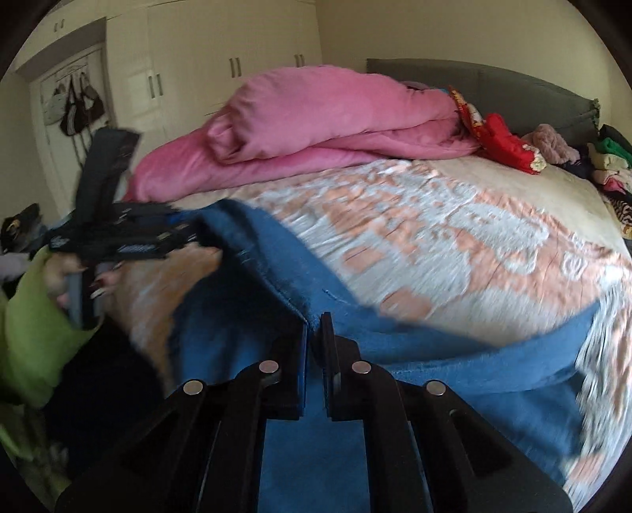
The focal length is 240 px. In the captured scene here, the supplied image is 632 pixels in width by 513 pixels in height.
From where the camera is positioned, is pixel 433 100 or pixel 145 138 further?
pixel 145 138

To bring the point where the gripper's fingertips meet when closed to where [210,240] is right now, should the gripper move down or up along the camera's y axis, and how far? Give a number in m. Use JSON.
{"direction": "up", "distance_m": 0.053}

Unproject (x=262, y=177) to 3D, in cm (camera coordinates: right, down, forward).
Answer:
(-13.6, -21.8, 60.6)

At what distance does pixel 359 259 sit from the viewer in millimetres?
312

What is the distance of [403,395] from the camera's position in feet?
0.215

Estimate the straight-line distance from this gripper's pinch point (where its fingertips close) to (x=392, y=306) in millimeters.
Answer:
145

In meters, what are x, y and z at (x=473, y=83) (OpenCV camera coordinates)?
(1.224, -1.353, 1.167)

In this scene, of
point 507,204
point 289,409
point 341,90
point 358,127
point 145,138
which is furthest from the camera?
point 145,138

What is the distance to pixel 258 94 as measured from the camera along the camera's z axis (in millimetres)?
467

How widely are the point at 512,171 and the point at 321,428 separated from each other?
97.7 centimetres

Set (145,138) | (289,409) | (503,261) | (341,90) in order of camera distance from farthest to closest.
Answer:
(145,138) → (341,90) → (503,261) → (289,409)

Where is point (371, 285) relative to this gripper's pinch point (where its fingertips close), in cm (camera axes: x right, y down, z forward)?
(6.6, -0.7, 14.5)

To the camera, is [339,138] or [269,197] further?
[339,138]

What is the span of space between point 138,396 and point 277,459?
0.179 metres

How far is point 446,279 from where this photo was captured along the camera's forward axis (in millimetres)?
264

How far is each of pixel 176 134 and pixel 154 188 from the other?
1684 millimetres

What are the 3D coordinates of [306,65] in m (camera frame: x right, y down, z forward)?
(-0.083, -2.209, 2.099)

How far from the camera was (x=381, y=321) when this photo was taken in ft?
0.532

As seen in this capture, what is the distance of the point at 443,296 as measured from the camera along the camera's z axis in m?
0.245

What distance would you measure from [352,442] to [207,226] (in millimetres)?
205

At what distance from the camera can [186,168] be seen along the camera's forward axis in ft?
1.794

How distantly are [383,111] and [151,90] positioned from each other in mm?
2061

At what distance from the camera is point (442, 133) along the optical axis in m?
0.768

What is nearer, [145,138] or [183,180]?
[183,180]

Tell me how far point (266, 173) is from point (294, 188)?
13.8cm

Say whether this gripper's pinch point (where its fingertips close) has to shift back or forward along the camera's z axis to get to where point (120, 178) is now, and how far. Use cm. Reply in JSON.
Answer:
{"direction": "forward", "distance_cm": 3.1}

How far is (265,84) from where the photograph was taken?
1.577ft
